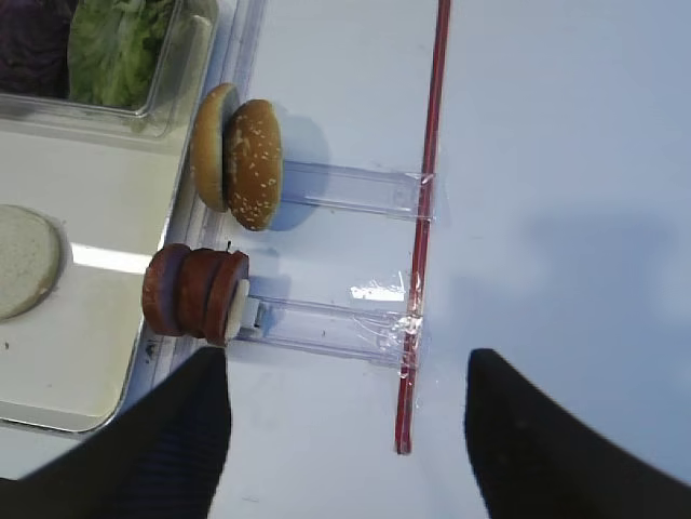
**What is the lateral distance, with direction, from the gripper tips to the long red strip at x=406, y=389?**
My estimate is 4.3 centimeters right.

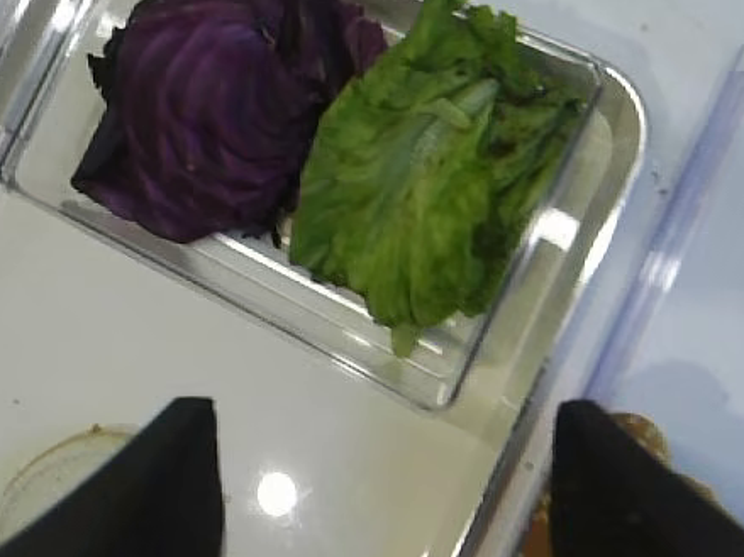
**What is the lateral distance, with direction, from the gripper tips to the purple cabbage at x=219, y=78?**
My estimate is 6.1 centimeters left.

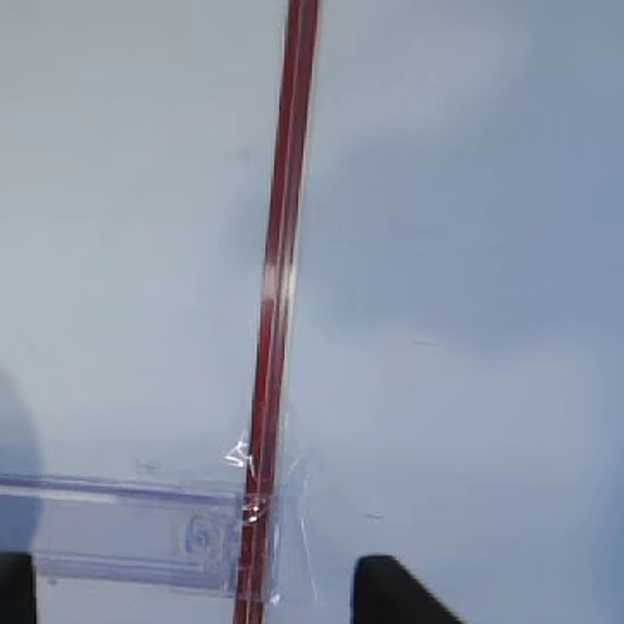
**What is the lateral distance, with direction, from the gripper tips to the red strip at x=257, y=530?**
My estimate is 2.4 centimeters right.

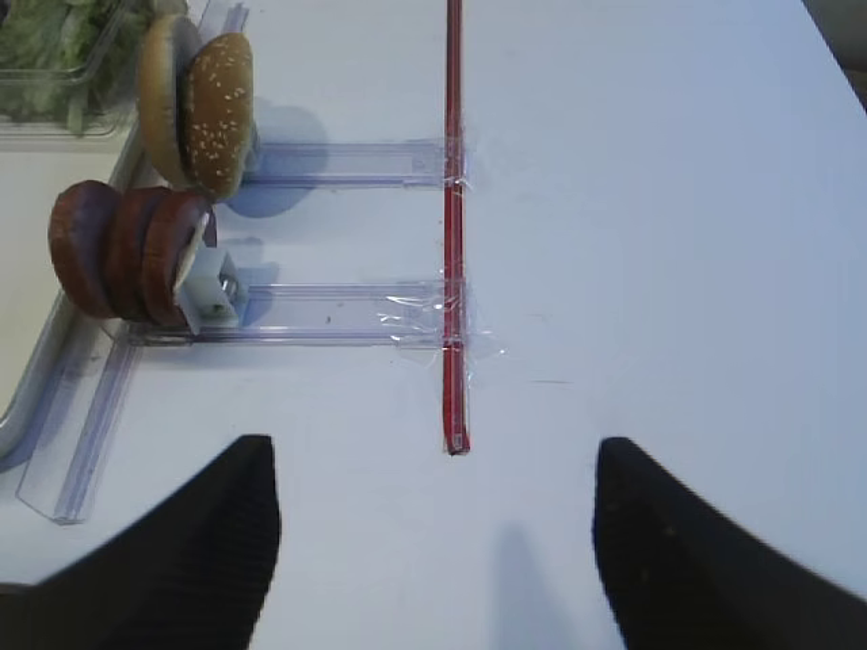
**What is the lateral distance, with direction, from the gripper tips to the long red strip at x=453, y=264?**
My estimate is 1.0 centimeters right.

